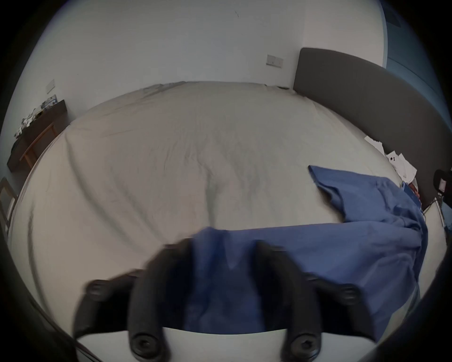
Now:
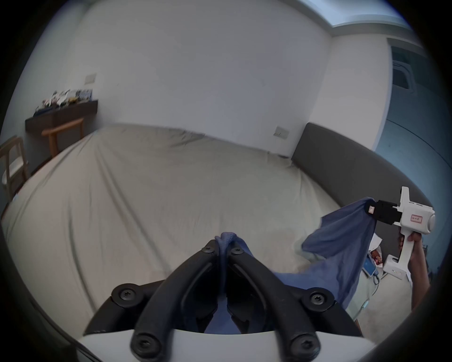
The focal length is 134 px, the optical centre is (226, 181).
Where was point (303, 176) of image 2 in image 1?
[313, 102]
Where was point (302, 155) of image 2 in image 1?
[304, 83]
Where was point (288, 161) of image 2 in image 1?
[290, 91]
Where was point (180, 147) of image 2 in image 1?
[155, 95]
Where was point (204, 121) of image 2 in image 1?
[180, 68]
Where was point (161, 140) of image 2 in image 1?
[133, 98]
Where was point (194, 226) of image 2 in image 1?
[166, 162]
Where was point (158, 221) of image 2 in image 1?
[109, 174]
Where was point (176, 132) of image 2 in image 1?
[152, 88]
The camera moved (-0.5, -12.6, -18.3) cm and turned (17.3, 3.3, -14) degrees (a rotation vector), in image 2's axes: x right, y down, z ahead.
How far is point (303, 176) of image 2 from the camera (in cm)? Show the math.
Match in image 1: (313, 102)
Lens distortion: too large to triangulate
Estimated depth ~ 107.3 cm
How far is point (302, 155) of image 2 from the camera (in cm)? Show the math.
Match in image 1: (304, 83)
Lens distortion: too large to triangulate
Estimated depth ~ 128.8 cm
